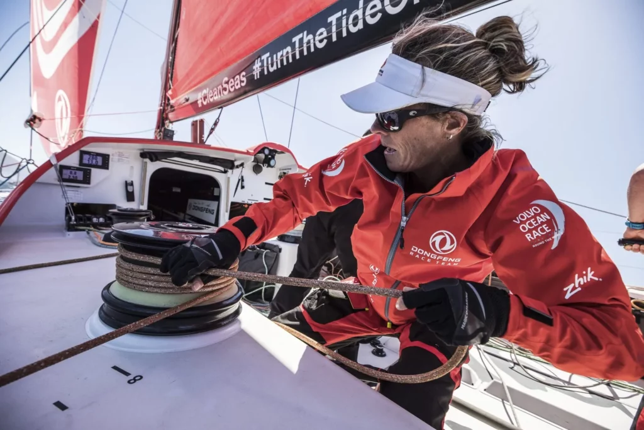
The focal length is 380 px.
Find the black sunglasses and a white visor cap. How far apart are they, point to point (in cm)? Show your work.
Black sunglasses: at (404, 116), depth ≈ 65.1 cm
White visor cap: at (416, 89), depth ≈ 62.5 cm
Gap across the image ≈ 3.9 cm
Depth gap = 65.1 - 62.5 = 2.6 cm
Total distance = sqrt(gap across the image^2 + depth gap^2) = sqrt(3.9^2 + 2.6^2) = 4.7 cm
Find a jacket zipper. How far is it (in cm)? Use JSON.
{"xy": [402, 229], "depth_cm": 73.6}
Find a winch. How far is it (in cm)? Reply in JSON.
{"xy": [160, 291], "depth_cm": 66.5}
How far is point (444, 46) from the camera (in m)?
0.634
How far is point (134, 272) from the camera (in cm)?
67.0
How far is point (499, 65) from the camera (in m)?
0.659
